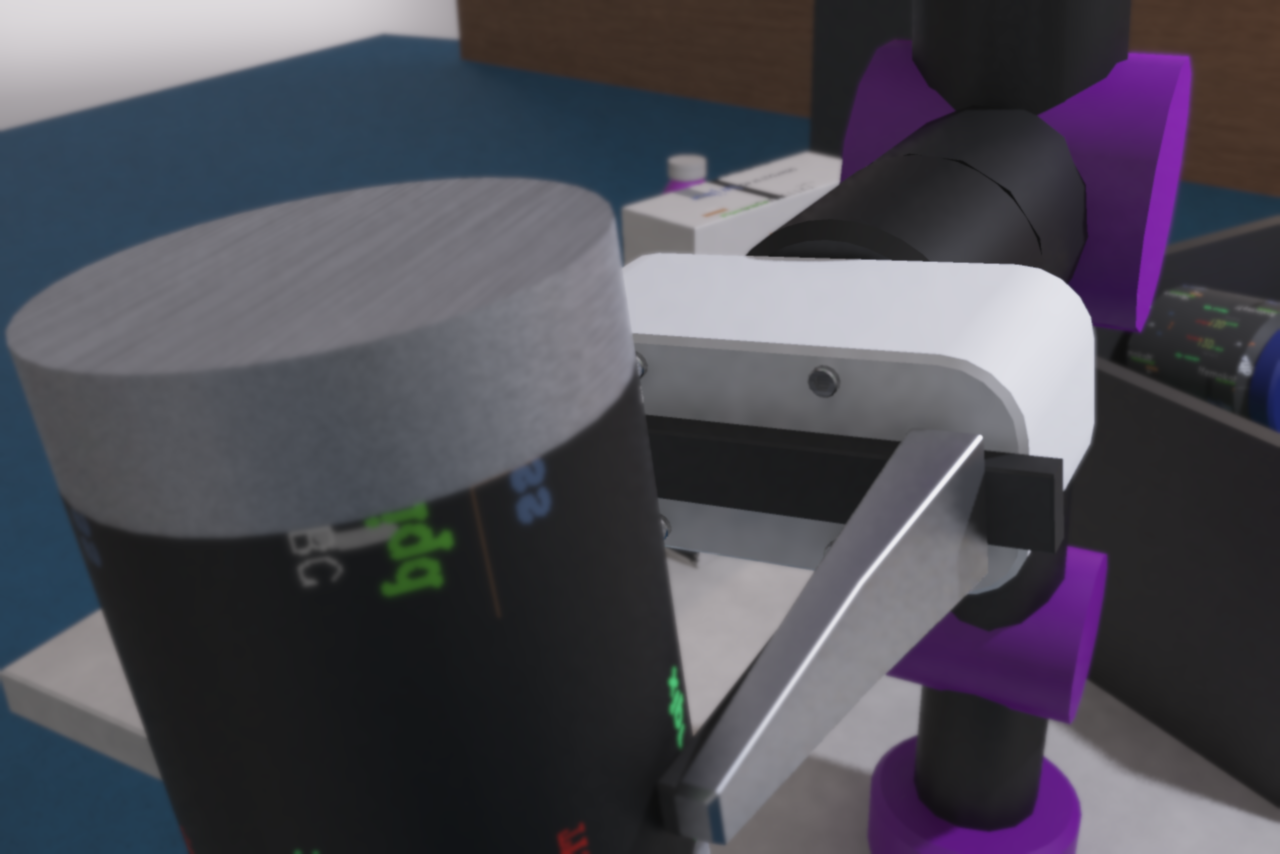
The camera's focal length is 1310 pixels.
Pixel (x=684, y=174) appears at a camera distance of 41.5 in.
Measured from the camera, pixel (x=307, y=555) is 4.3 in away.
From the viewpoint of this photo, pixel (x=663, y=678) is 5.5 in away.
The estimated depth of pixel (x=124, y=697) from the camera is 27.4 in.
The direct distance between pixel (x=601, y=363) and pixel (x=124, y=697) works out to 25.6 in.
